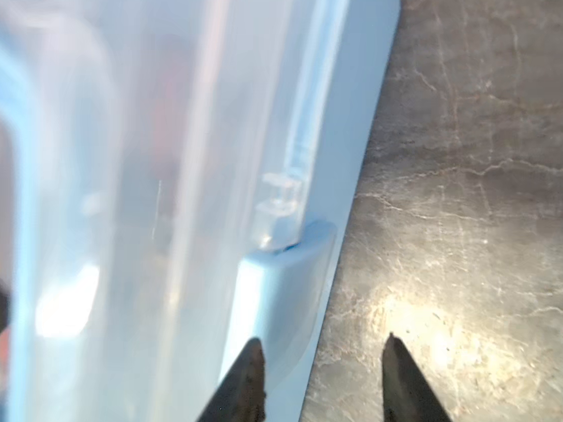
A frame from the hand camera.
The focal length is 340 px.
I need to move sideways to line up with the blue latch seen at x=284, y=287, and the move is 1.1 cm left.
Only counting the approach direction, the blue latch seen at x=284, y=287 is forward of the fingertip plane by 1.4 cm.
